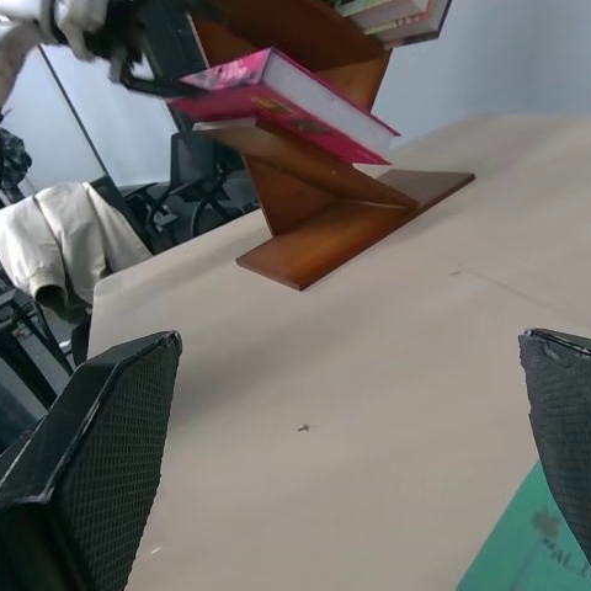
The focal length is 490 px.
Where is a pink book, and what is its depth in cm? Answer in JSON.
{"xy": [265, 85], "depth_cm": 39.1}
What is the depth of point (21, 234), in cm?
141.9
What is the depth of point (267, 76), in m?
0.388
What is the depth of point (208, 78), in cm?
44.4
